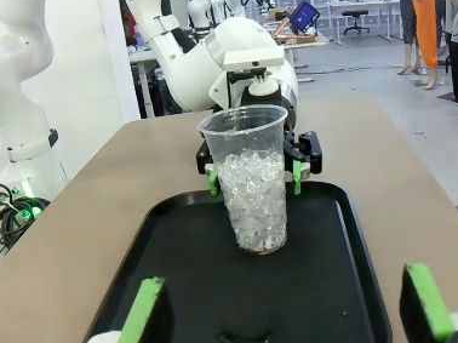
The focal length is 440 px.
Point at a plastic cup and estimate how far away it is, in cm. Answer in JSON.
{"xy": [245, 136], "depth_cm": 40.6}
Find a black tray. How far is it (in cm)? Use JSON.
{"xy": [302, 307], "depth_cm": 36.4}
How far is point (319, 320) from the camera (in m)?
0.346
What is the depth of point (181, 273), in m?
0.441
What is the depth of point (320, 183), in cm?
55.6
